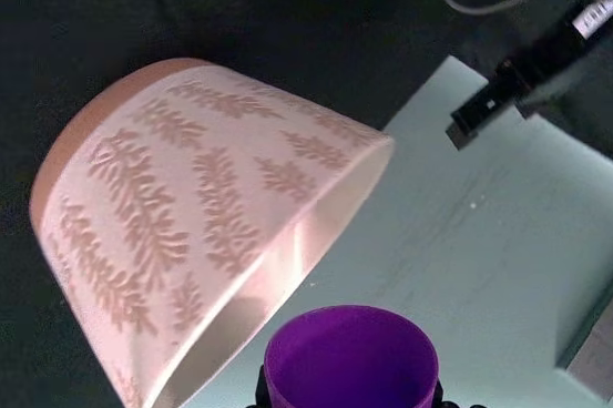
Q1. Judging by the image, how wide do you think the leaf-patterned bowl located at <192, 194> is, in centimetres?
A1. About 9.8 cm.

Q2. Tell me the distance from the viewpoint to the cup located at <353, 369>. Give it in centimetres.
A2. About 16.4 cm.

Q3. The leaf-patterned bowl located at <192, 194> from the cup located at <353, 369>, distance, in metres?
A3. roughly 0.093 m

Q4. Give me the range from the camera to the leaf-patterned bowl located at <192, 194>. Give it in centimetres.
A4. That's 11.3 cm.

